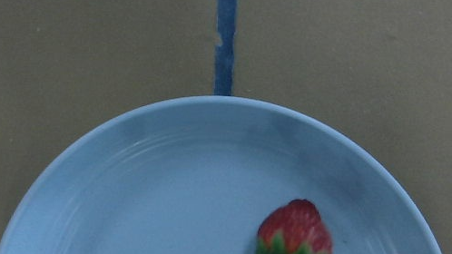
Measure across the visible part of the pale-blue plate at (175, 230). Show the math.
Physical size ≈ 18.1 cm
Edge pixels: (5, 230), (430, 230)
Apparent size = 430 - 5 = 425 px
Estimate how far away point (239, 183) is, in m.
0.20
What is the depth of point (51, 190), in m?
0.19
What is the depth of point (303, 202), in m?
0.19
